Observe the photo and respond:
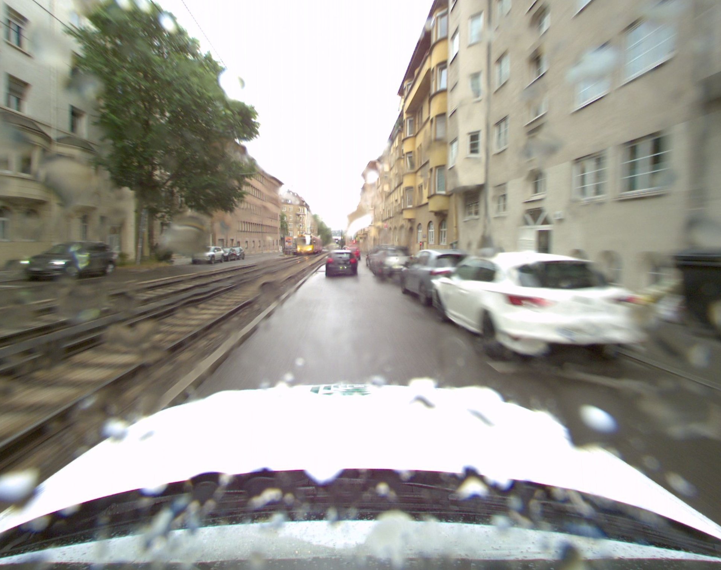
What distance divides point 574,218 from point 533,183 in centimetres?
335

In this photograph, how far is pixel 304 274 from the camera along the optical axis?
67.6ft

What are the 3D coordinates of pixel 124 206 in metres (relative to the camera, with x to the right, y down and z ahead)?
(-17.79, -5.82, 25.80)

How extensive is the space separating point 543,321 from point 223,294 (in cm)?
987

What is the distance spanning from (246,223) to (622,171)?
59547 mm

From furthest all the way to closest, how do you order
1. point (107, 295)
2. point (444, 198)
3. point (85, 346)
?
point (444, 198) > point (107, 295) > point (85, 346)

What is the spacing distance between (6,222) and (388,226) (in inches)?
1600

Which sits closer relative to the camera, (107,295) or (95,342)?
(95,342)

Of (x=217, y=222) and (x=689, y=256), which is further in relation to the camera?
(x=217, y=222)

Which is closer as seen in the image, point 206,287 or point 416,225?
point 206,287

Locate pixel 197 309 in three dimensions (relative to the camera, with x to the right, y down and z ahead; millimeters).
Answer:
(-4201, 610, 9220)

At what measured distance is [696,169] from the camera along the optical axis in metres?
7.09

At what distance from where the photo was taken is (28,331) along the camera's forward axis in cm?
614

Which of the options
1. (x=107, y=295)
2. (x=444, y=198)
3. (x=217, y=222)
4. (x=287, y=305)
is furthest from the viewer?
(x=217, y=222)

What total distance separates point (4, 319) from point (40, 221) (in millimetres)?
15686

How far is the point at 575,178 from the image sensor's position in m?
10.8

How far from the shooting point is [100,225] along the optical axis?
77.7ft

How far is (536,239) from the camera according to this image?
47.7 feet

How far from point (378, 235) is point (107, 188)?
148ft

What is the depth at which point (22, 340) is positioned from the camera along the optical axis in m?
5.90

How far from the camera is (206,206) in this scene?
2695 cm

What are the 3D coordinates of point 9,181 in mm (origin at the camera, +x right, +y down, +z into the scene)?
(-16884, -4871, 15992)

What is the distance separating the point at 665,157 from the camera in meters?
7.72
